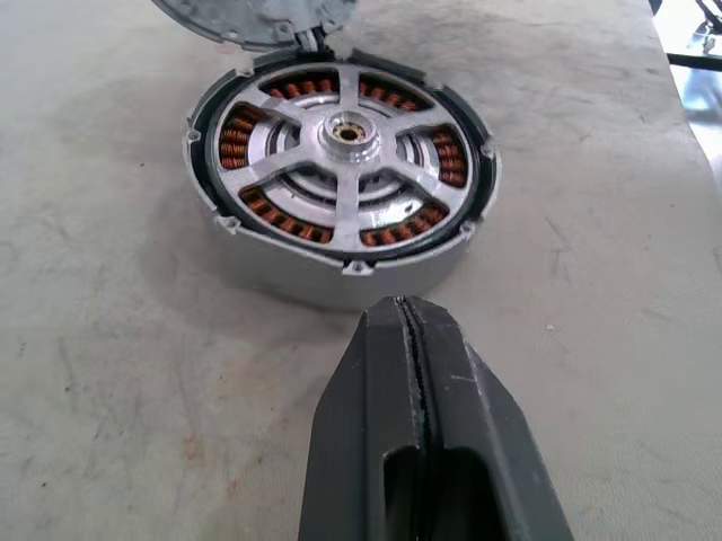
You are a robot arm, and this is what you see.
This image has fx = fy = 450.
| breadth of the round grey metal motor housing at column 344, row 175 | 0.084 m |
| straight-line distance the round grey metal motor housing at column 344, row 175 to the lid at column 262, row 25 | 0.060 m |
| the round grey metal motor housing at column 344, row 175 z-depth | 0.125 m |
